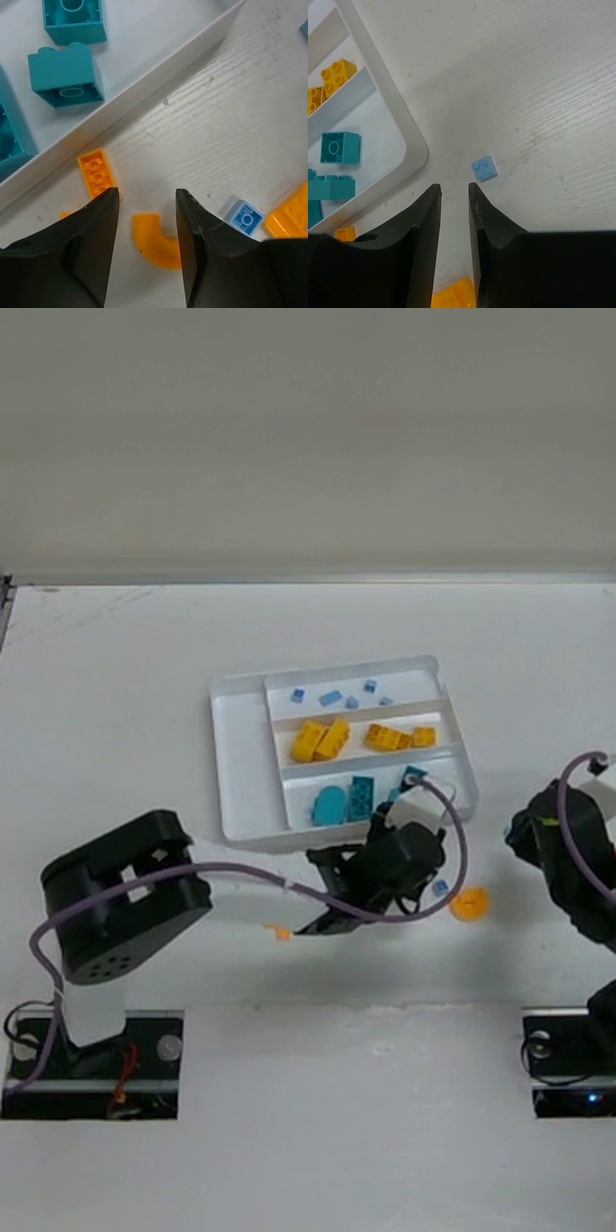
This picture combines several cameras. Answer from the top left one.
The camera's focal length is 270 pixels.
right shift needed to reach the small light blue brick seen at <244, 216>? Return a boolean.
True
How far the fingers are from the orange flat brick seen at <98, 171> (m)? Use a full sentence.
Distance from the claw tips to the orange flat brick seen at <98, 171> is estimated at 0.035 meters.
